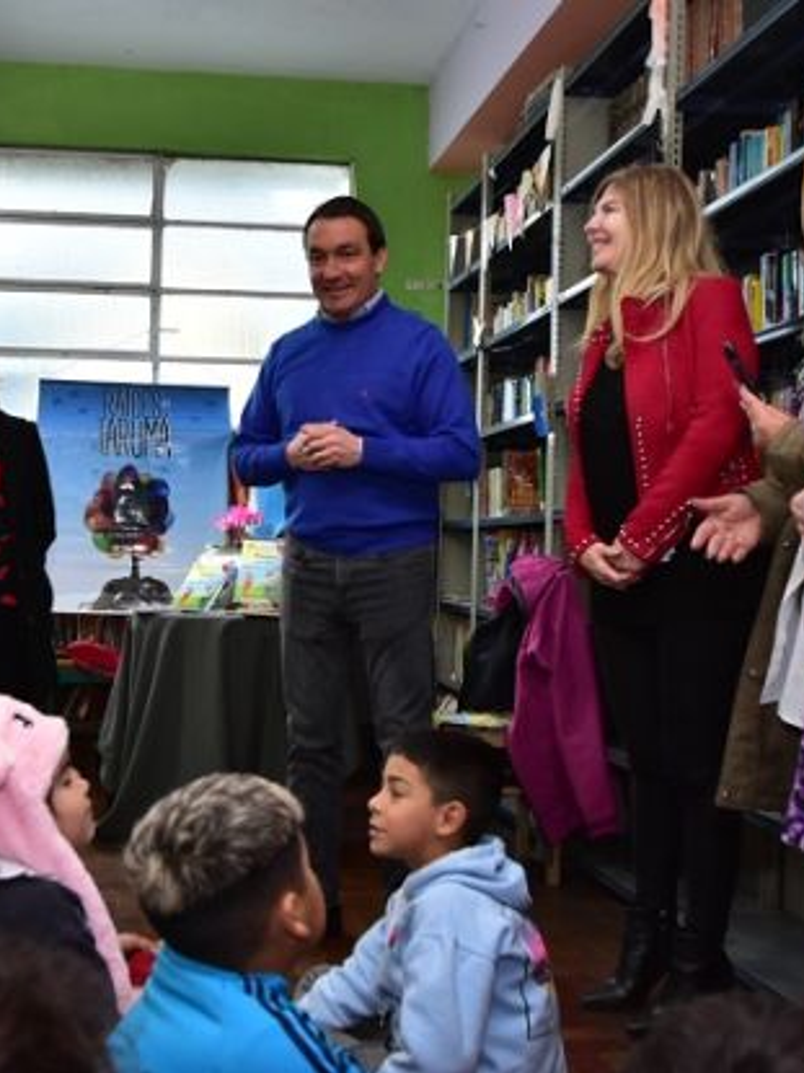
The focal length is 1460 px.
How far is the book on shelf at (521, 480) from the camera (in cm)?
530.5
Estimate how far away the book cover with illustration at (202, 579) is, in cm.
444.5
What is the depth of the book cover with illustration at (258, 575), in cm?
437.9
